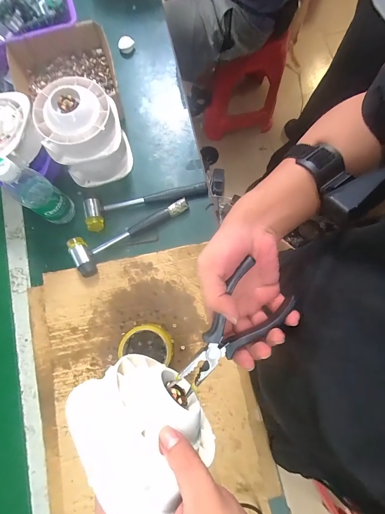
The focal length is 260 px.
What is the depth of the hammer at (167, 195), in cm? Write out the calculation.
Opposite edges: (84, 211), (208, 194)
Actual size parallel to the image plane ≈ 26.1 cm
Apparent size = sqrt((208 - 84)^2 + (211 - 194)^2) = 125 px
Distance = focal length * actual size / apparent size = 260 * 26.1 / 125 = 54.3 cm
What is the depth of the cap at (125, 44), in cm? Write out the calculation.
Opposite edges: (126, 35), (126, 55)
Actual size parallel to the image plane ≈ 4.7 cm
Apparent size = 55 - 35 = 20 px
Distance = focal length * actual size / apparent size = 260 * 4.7 / 20 = 61.1 cm
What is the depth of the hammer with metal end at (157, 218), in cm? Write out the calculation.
Opposite edges: (69, 253), (188, 209)
Actual size parallel to the image plane ≈ 25.9 cm
Apparent size = sqrt((188 - 69)^2 + (253 - 209)^2) = 127 px
Distance = focal length * actual size / apparent size = 260 * 25.9 / 127 = 53.0 cm
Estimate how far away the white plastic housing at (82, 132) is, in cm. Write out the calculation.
Opposite edges: (63, 77), (100, 185)
Actual size parallel to the image plane ≈ 21.7 cm
Apparent size = sqrt((100 - 63)^2 + (185 - 77)^2) = 114 px
Distance = focal length * actual size / apparent size = 260 * 21.7 / 114 = 49.5 cm
